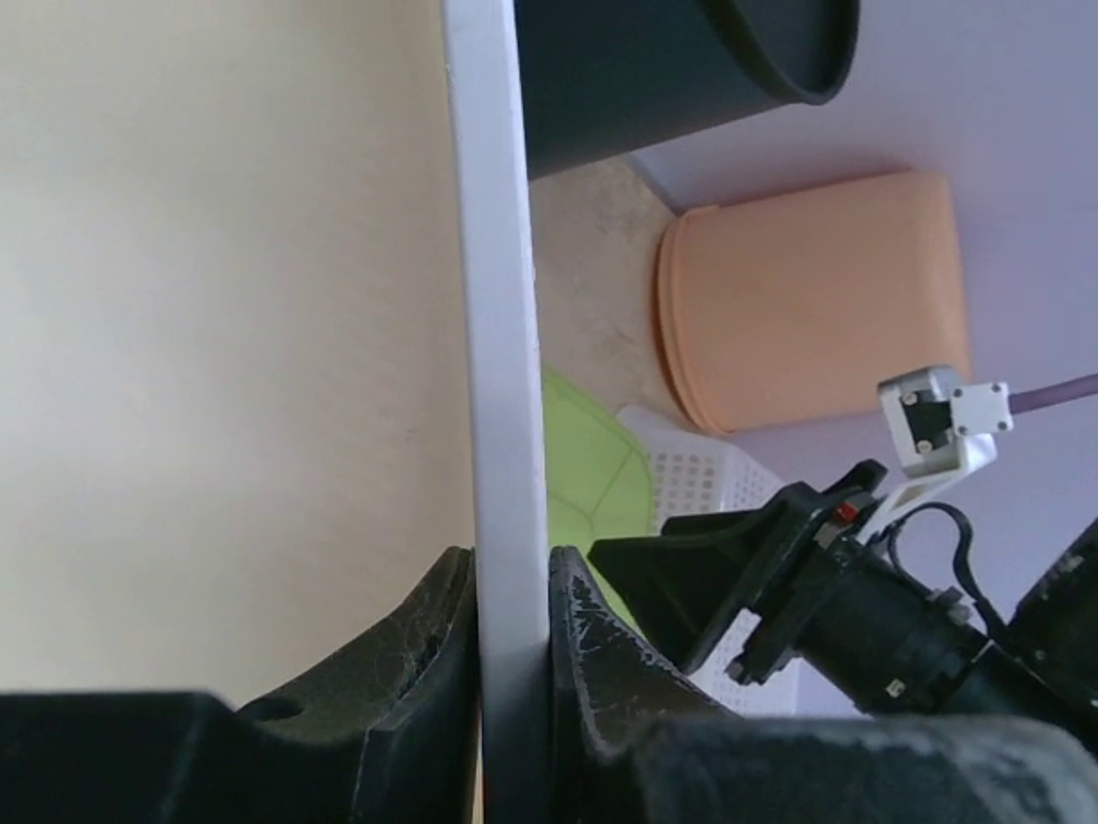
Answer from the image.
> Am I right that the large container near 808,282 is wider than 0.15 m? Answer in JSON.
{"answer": true}
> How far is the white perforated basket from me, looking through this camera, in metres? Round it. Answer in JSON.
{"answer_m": 0.64}
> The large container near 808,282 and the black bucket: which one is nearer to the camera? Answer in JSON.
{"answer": "black bucket"}
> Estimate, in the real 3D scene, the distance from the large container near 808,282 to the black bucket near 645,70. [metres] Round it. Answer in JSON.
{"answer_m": 0.39}
